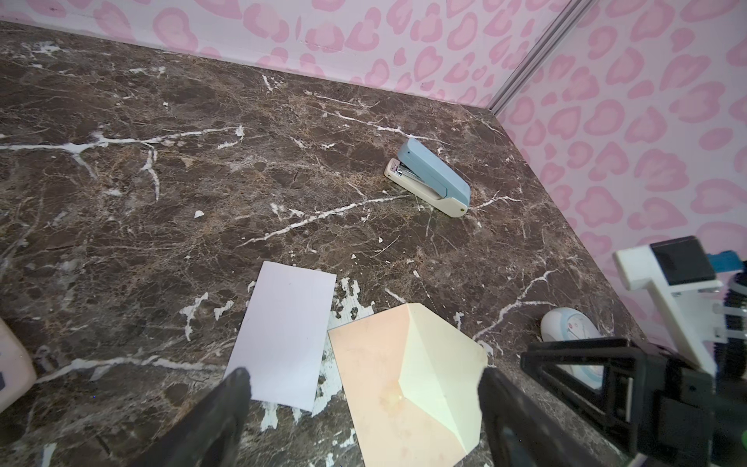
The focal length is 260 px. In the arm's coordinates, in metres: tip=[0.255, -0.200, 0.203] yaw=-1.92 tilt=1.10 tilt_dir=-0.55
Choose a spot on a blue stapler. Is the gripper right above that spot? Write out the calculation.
Blue stapler: at (418, 172)
Where the gripper would land: (282, 409)
Error right in the image: about 0.158 m
Error up in the image: about 0.303 m
Image right, in the arm's axes = (cos(yaw), sin(yaw)) = (cos(-1.92), sin(-1.92)) = (-0.342, -0.940)
Image up, in the arm's axes = (-sin(yaw), cos(yaw)) = (0.940, -0.342)
Move = error right * image right + error up * image up = 0.158 * (-0.342, -0.940) + 0.303 * (0.940, -0.342) = (0.231, -0.252) m
Goal = tip + move = (0.255, -0.200) + (0.231, -0.252) = (0.486, -0.452) m
Distance to move = sqrt(0.231^2 + (-0.252)^2) = 0.342 m
Lined up (within 0.02 m)? 0.342 >= 0.02, so no
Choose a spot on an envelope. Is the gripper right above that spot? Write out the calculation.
Envelope: at (411, 365)
Where the gripper would land: (282, 409)
Error right in the image: about 0.140 m
Error up in the image: about 0.042 m
Image right, in the arm's axes = (cos(yaw), sin(yaw)) = (cos(-1.92), sin(-1.92)) = (-0.342, -0.940)
Image up, in the arm's axes = (-sin(yaw), cos(yaw)) = (0.940, -0.342)
Move = error right * image right + error up * image up = 0.140 * (-0.342, -0.940) + 0.042 * (0.940, -0.342) = (-0.008, -0.146) m
Goal = tip + move = (0.255, -0.200) + (-0.008, -0.146) = (0.247, -0.346) m
Distance to move = sqrt((-0.008)^2 + (-0.146)^2) = 0.146 m
Lined up (within 0.02 m)? 0.146 >= 0.02, so no
